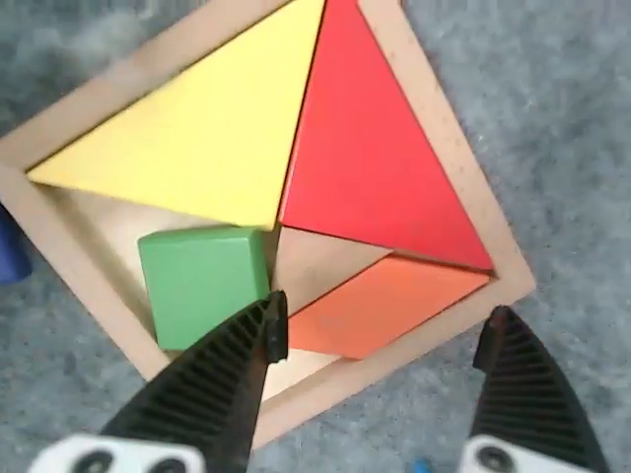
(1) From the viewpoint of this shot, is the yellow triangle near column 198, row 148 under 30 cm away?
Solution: yep
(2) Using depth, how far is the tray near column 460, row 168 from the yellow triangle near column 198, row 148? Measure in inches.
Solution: Estimated: 3.0 in.
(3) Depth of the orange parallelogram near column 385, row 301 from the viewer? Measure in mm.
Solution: About 138 mm from the camera.
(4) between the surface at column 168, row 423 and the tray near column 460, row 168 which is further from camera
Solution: The tray near column 460, row 168 is farther.
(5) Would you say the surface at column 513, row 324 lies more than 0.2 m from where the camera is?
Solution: nope
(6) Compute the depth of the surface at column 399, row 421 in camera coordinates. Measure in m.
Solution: Approximately 0.160 m.
